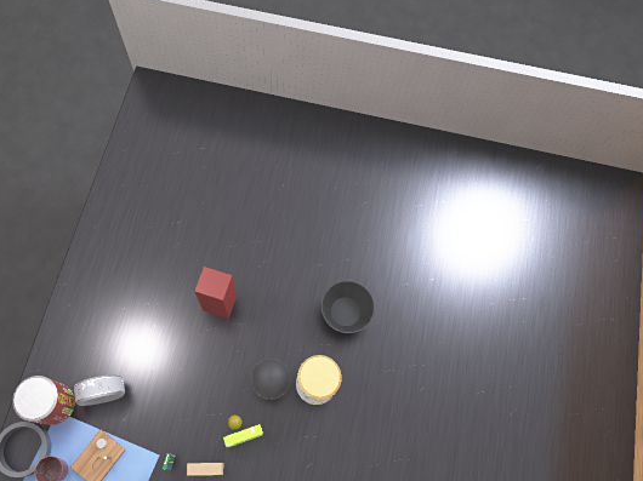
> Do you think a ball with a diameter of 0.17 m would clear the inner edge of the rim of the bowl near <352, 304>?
no
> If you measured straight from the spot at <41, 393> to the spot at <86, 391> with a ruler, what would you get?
~0.07 m
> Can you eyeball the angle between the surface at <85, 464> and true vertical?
~89 degrees
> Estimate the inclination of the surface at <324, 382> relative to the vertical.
~90 degrees
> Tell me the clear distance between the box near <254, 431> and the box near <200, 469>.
~0.03 m
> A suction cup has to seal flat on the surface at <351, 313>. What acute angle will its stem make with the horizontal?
~90 degrees
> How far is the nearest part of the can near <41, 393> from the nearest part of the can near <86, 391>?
~0.01 m
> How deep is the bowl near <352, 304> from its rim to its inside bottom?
~0.04 m
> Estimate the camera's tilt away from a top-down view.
~20 degrees
